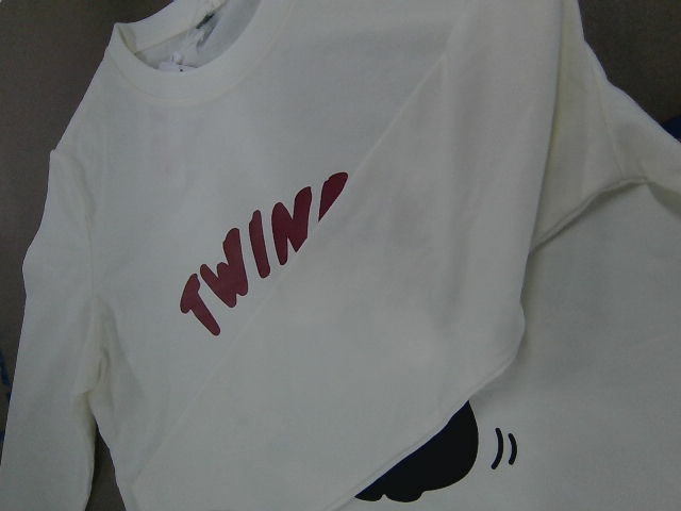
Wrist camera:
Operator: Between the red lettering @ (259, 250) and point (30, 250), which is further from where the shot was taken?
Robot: I'd go with point (30, 250).
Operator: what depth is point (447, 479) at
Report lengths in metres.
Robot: 0.280 metres, roughly.
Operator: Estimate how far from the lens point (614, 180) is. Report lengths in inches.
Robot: Close to 9.1 inches.
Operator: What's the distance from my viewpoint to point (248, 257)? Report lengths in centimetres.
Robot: It's roughly 34.7 centimetres from the lens.
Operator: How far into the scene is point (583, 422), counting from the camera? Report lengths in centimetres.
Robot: I'd say 24.5 centimetres.
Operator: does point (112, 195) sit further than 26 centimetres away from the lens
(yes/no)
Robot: Yes.
